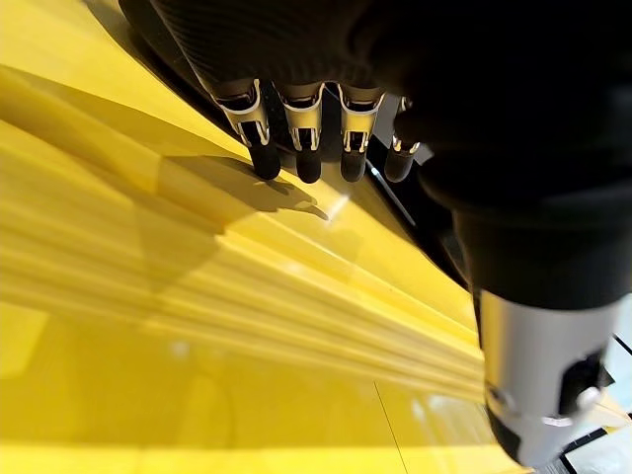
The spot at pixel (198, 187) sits 11.9 centimeters from the camera.
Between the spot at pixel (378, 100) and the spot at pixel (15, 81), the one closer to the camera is the spot at pixel (15, 81).
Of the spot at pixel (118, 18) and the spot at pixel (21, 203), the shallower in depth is the spot at pixel (21, 203).
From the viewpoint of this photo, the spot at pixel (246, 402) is 11.5 centimeters away.
